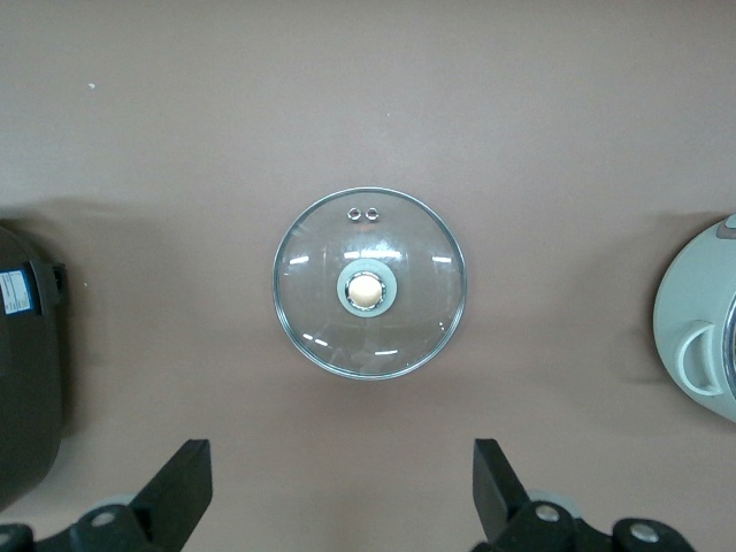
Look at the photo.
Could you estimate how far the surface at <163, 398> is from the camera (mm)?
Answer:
581
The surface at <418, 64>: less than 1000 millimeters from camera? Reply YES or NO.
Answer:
YES
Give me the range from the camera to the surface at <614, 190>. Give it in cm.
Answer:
52.8
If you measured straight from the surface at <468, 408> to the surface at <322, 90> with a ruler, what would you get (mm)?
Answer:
431
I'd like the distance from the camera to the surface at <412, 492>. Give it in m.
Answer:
0.584
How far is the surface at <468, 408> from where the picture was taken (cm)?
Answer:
56.8
